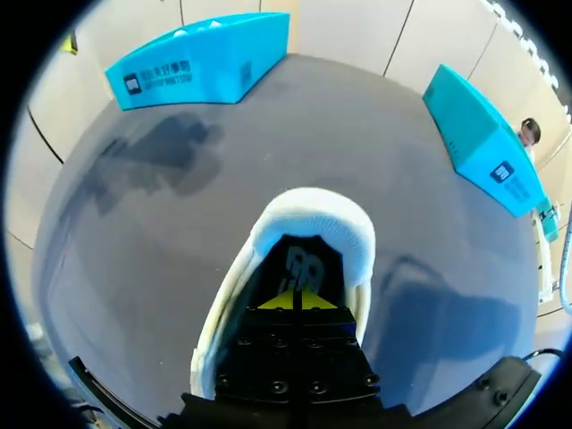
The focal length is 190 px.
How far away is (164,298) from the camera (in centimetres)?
13.8

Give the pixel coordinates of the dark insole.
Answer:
[304, 263]

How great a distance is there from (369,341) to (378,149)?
0.798 ft

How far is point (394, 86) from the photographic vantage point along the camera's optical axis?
366 mm

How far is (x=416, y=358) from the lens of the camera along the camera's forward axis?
5.32 inches

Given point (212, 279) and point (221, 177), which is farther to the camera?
point (221, 177)

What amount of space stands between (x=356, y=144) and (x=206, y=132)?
210 millimetres

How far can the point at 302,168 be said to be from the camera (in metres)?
0.210

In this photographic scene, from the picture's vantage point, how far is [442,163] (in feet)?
0.847

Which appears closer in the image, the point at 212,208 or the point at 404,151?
the point at 212,208

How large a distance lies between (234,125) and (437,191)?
31.4 centimetres

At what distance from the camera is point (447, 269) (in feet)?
0.590

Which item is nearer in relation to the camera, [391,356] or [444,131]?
[391,356]

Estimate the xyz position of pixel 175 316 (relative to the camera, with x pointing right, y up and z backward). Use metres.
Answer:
(-0.117, -0.092, -0.133)

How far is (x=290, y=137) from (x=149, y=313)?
266mm

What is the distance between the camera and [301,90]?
0.285 metres

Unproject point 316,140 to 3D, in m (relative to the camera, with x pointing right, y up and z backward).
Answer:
(0.024, 0.104, -0.232)

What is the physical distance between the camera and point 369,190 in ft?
0.686
